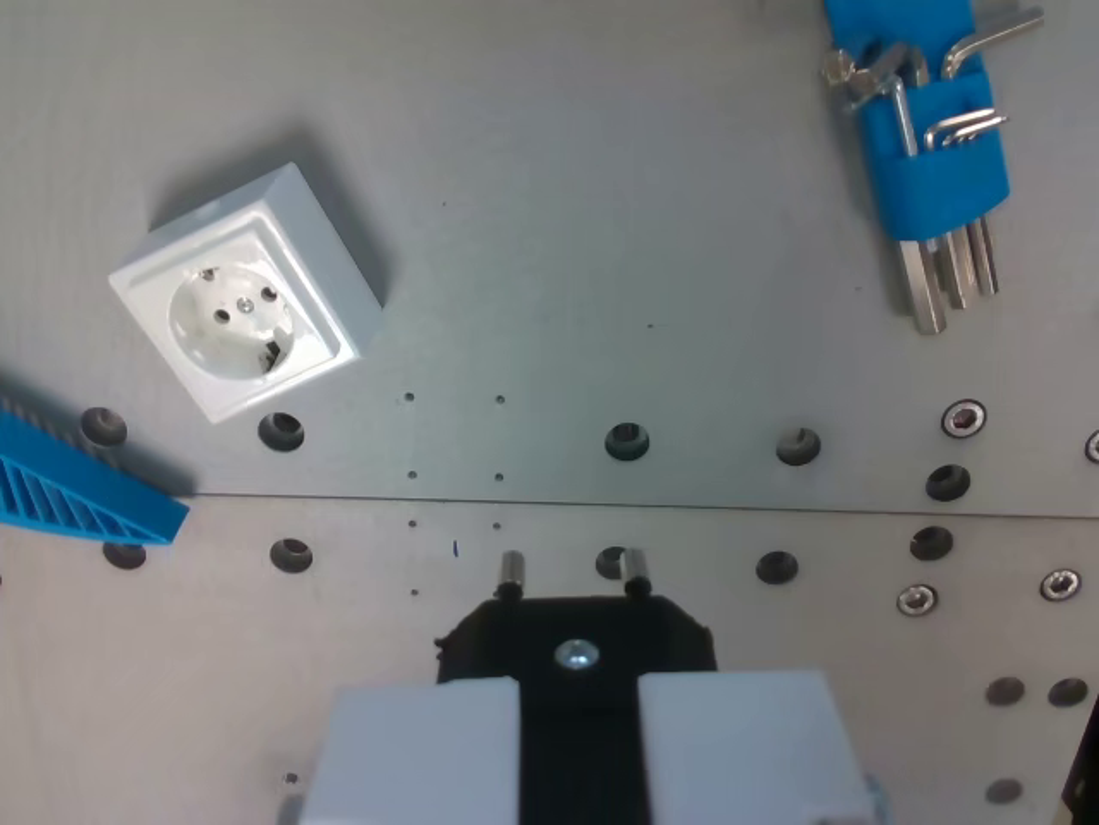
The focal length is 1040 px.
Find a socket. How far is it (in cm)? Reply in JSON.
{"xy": [234, 287], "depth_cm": 35.8}
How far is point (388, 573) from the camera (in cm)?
45.3
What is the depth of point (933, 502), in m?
0.438
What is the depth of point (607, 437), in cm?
42.3
